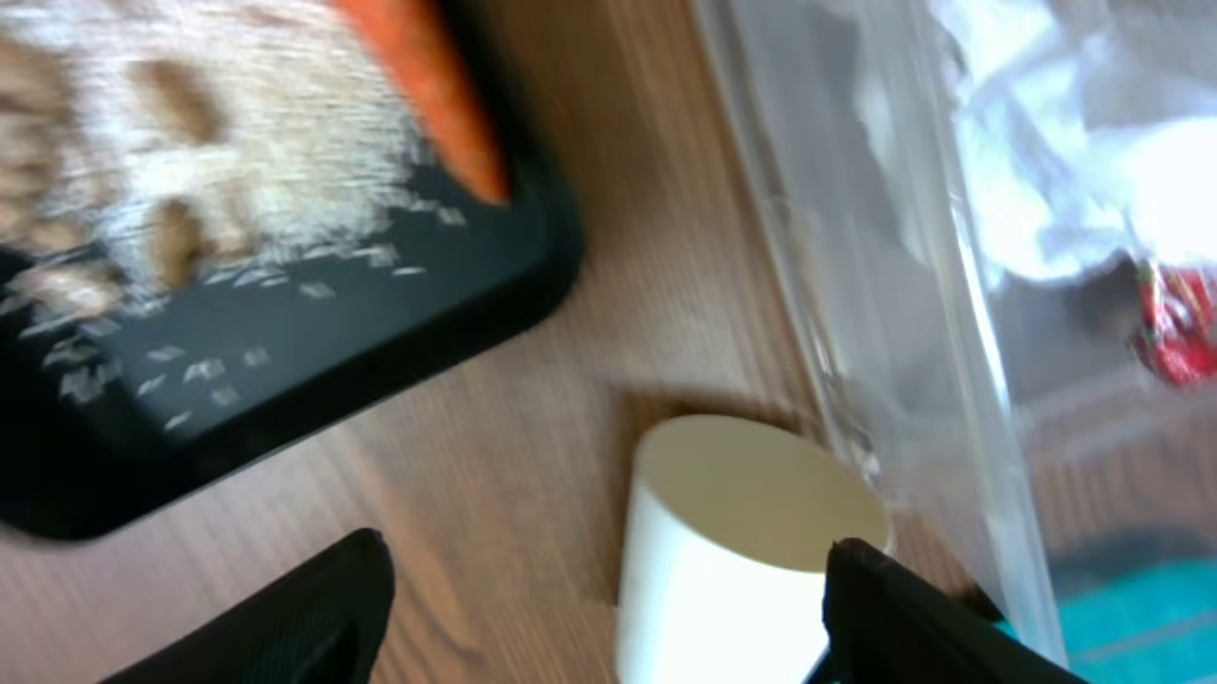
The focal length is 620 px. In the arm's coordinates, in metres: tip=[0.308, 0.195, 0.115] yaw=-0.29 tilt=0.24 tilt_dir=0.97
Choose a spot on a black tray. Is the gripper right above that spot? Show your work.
Black tray: at (96, 464)
Going straight down, the gripper lands at: (580, 360)
Offset right in the image ≈ -0.166 m
Offset up in the image ≈ -0.034 m
Image right, in the arm's axes = (cos(yaw), sin(yaw)) = (cos(-0.29), sin(-0.29)) = (0.958, -0.286)
Image up, in the arm's axes = (-sin(yaw), cos(yaw)) = (0.286, 0.958)
Move = offset right · image right + offset up · image up = -0.166 · (0.958, -0.286) + (-0.034) · (0.286, 0.958) = (-0.169, 0.015) m
Target = tip + move = (0.308, 0.195) + (-0.169, 0.015) = (0.139, 0.210) m
Distance to move = √((-0.169)² + 0.015²) = 0.170 m
Lined up (within 0.02 m)? 0.170 ≥ 0.02, so no
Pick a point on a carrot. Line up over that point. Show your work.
Carrot: at (400, 27)
Going straight down, the gripper lands at: (580, 360)
Offset right in the image ≈ -0.048 m
Offset up in the image ≈ 0.099 m
Image right, in the arm's axes = (cos(yaw), sin(yaw)) = (cos(-0.29), sin(-0.29)) = (0.958, -0.286)
Image up, in the arm's axes = (-sin(yaw), cos(yaw)) = (0.286, 0.958)
Move = offset right · image right + offset up · image up = -0.048 · (0.958, -0.286) + 0.099 · (0.286, 0.958) = (-0.018, 0.109) m
Target = tip + move = (0.308, 0.195) + (-0.018, 0.109) = (0.290, 0.304) m
Distance to move = √((-0.018)² + 0.109²) = 0.110 m
Already lined up (within 0.02 m)? 0.110 ≥ 0.02, so no
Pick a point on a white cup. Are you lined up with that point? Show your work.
White cup: at (753, 626)
Going straight down, the gripper lands at: (580, 360)
Offset right in the image ≈ 0.043 m
Offset up in the image ≈ -0.053 m
Image right, in the arm's axes = (cos(yaw), sin(yaw)) = (cos(-0.29), sin(-0.29)) = (0.958, -0.286)
Image up, in the arm's axes = (-sin(yaw), cos(yaw)) = (0.286, 0.958)
Move = offset right · image right + offset up · image up = 0.043 · (0.958, -0.286) + (-0.053) · (0.286, 0.958) = (0.026, -0.063) m
Target = tip + move = (0.308, 0.195) + (0.026, -0.063) = (0.334, 0.132) m
Distance to move = √(0.026² + (-0.063)²) = 0.068 m
Lined up (within 0.02 m)? 0.068 ≥ 0.02, so no
